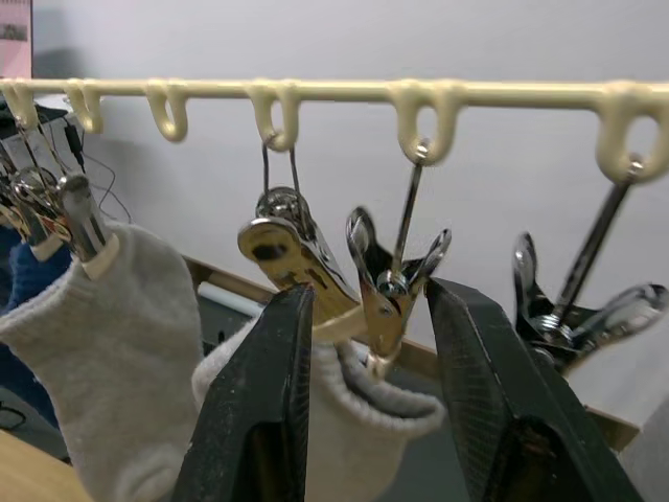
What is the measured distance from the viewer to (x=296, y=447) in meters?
0.064

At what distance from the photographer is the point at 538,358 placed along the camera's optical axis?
6.9 cm

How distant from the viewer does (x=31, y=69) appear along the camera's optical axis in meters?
0.995

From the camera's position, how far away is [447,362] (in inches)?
3.40

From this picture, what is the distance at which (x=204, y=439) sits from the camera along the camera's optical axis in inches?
2.38

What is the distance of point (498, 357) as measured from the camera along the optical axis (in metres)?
0.068

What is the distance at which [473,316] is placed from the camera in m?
0.079

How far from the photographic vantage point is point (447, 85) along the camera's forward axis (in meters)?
0.113

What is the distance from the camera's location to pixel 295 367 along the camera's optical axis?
71mm

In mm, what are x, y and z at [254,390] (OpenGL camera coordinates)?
(-13, -23, -65)

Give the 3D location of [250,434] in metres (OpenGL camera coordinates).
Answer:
(-0.013, -0.027, -0.060)

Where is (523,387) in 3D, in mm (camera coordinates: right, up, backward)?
(29, -21, -63)
